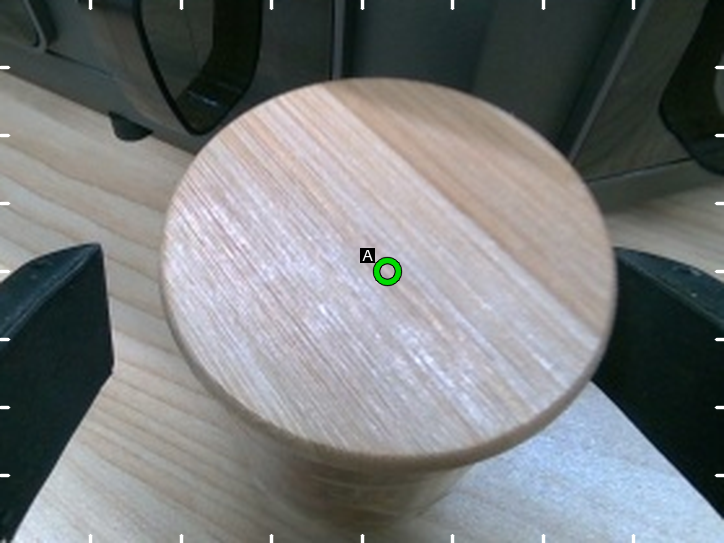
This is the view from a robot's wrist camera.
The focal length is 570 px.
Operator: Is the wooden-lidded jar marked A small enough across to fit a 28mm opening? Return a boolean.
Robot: false
